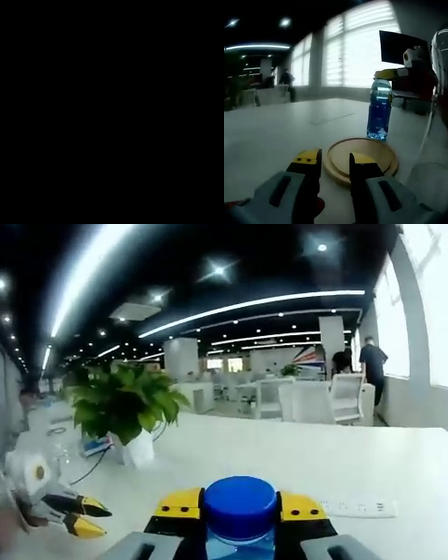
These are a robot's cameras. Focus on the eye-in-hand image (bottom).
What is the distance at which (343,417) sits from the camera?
5.645 ft

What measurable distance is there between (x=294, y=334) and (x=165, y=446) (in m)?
4.914

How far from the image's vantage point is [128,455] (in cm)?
53.4

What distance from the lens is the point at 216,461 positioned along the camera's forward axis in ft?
1.862

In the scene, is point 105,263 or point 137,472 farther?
point 105,263

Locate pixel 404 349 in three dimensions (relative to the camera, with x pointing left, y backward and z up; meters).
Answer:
(-2.269, -1.600, 0.581)

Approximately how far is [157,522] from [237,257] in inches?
122.44

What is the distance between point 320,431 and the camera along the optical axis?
74.3cm

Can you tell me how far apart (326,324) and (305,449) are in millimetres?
4667

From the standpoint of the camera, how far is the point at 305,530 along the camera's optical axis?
0.191 ft

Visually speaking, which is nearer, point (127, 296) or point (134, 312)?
point (127, 296)

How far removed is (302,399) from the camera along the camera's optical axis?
1.337 metres

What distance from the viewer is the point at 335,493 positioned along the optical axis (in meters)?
0.328

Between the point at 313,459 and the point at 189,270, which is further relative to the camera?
the point at 189,270

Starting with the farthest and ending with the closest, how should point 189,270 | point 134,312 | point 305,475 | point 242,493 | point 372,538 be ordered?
point 134,312
point 189,270
point 305,475
point 372,538
point 242,493

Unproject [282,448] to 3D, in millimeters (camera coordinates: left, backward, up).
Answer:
(-200, -626, -196)

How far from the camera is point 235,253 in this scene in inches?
89.75

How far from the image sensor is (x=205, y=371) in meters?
5.217

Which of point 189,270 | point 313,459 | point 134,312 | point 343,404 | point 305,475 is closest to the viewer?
point 305,475

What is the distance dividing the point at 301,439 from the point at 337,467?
0.255 m

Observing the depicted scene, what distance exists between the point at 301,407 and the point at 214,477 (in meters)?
1.049

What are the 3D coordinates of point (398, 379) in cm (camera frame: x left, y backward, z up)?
(-243.6, -187.4, 19.3)

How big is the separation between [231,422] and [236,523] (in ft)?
3.160
